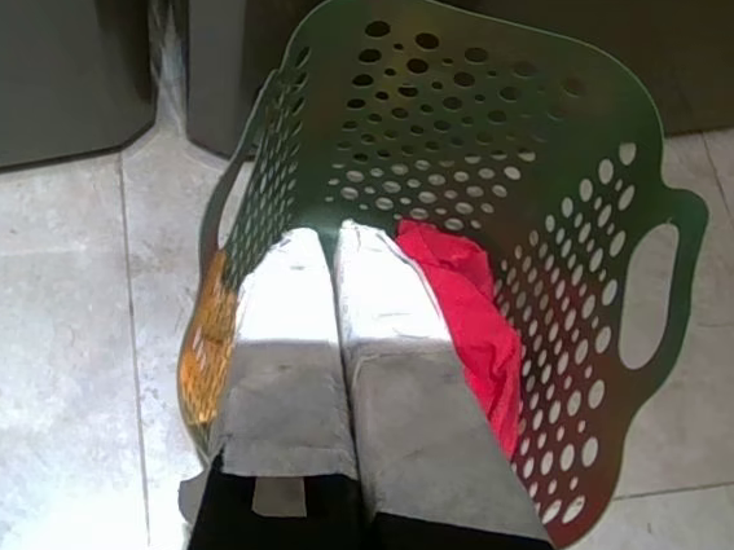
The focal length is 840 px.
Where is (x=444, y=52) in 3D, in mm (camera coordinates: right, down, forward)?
(56, -169, 644)

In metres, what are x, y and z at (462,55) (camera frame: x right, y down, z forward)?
(0.069, -0.167, 0.644)

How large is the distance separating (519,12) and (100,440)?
0.520 meters

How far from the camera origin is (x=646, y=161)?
601 mm

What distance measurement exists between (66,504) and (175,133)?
1.297 feet

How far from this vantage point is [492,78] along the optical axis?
25.78 inches

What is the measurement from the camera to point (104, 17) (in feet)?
2.158

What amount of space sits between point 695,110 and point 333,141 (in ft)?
1.360

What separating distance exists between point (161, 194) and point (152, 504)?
1.027ft

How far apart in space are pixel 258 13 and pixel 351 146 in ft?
0.485

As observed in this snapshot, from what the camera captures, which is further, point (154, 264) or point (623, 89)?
point (154, 264)

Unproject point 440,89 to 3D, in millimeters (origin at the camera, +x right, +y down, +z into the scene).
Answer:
(56, -148, 678)

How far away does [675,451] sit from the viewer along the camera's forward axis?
2.792ft

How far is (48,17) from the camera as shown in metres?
0.636

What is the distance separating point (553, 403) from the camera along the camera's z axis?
627 millimetres

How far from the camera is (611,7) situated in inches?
28.05

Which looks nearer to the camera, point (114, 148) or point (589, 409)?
point (589, 409)

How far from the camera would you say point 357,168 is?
2.561 feet

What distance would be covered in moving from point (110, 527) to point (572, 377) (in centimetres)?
41.5

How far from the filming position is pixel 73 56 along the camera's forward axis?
0.687 metres
